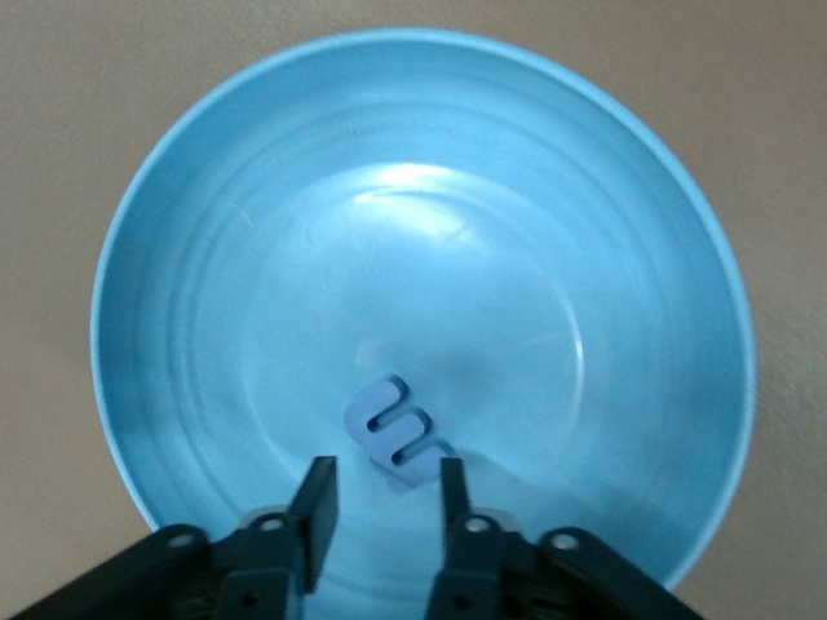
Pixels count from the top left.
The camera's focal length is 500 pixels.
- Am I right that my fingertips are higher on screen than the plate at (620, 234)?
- No.
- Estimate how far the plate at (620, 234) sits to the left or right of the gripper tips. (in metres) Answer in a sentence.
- The left/right displacement of the plate at (620, 234) relative to the tool tip is 0.068 metres right.
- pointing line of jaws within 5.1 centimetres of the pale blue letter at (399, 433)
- yes
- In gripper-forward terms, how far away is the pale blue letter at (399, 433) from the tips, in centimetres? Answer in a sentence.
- Only counting the approach direction, the pale blue letter at (399, 433) is forward of the fingertip plane by 0.7 centimetres.
